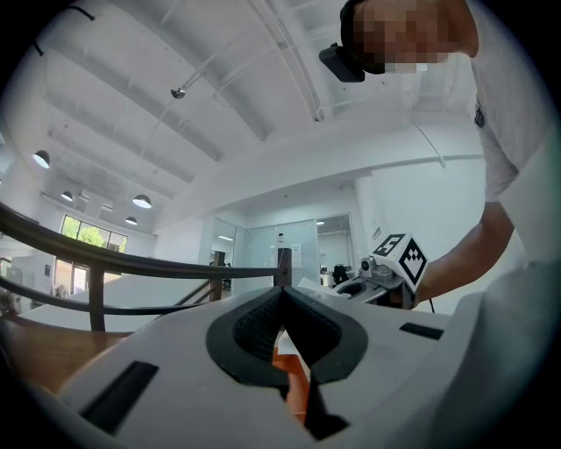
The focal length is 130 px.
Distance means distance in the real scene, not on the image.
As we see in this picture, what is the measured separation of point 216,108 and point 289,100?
1.580m

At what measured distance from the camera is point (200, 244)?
10.672 ft

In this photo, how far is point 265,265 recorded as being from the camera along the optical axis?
4454mm

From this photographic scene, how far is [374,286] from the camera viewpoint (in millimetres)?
171

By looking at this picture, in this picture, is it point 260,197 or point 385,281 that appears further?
point 260,197

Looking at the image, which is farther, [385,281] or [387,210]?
[387,210]

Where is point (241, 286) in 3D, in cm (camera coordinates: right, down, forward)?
(-142.8, 220.1, 432.4)

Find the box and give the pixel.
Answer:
[294,366]

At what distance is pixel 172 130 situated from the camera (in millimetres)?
2349

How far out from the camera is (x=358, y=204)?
354.3 centimetres

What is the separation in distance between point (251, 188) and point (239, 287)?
3541mm

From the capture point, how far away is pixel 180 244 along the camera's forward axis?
3775mm

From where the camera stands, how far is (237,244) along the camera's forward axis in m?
4.768

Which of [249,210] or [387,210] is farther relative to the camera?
[249,210]

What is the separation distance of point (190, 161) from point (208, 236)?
244.9cm

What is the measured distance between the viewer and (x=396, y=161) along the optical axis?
1447mm

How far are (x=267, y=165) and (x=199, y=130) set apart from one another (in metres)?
2.113

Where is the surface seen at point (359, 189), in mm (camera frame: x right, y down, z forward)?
(2032, -896, 3122)
